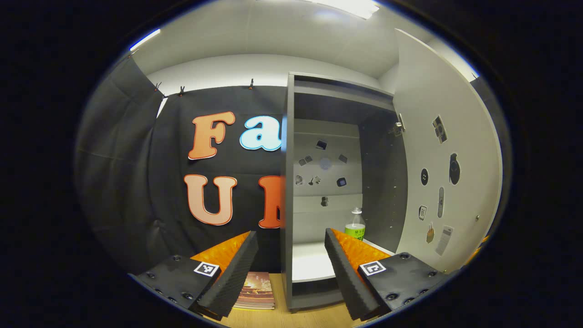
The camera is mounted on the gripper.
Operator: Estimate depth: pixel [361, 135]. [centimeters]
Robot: about 64.5cm
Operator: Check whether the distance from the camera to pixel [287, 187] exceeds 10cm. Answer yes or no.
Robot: yes
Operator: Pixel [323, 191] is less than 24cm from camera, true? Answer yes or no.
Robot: no
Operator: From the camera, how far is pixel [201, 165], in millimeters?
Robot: about 706mm
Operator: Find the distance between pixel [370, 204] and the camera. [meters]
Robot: about 0.530m
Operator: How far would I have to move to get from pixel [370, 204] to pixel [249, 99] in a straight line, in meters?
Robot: about 0.945m
